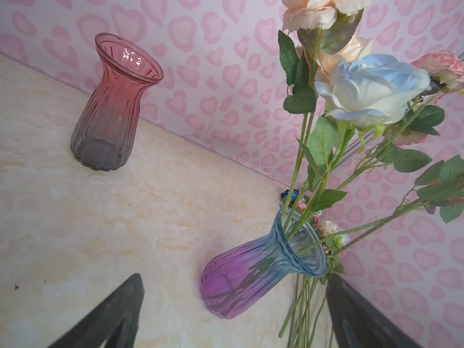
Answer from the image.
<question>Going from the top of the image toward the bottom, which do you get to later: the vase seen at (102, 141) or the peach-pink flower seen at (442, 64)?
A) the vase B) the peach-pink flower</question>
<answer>A) the vase</answer>
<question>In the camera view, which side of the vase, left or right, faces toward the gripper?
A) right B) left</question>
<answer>A) right</answer>
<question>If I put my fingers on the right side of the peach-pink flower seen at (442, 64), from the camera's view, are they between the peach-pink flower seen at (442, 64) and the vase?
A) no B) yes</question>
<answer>A) no</answer>
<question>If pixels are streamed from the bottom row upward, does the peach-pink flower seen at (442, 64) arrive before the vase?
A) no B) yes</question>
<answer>A) no</answer>
